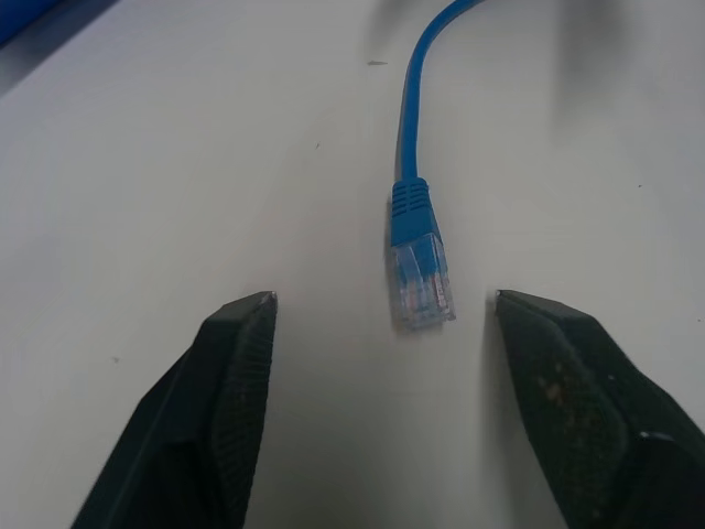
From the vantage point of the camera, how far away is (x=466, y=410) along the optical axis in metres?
0.091

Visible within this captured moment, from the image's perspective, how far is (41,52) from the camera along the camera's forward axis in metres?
0.165

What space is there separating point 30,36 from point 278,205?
141mm

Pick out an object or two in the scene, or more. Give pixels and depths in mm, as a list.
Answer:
- ribbed boot (411, 207): 105 mm

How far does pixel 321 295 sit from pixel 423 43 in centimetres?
9.8

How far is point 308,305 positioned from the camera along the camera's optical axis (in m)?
0.103

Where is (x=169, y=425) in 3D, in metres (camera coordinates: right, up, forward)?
(-0.026, -0.023, 0.061)

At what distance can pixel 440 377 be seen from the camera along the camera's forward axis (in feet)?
0.311

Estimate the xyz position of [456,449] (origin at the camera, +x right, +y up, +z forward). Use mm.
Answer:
(21, -37, 87)

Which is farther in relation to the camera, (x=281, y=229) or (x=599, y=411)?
(x=281, y=229)

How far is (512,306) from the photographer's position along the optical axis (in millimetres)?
93

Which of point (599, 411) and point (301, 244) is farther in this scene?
point (301, 244)

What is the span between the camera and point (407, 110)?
13.1 cm

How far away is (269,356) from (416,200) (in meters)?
0.050

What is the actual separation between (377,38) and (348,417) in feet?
0.418

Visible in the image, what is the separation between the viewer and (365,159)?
0.124m

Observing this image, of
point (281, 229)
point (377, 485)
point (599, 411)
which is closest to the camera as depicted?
point (599, 411)

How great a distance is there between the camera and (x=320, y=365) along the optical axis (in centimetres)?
9.6
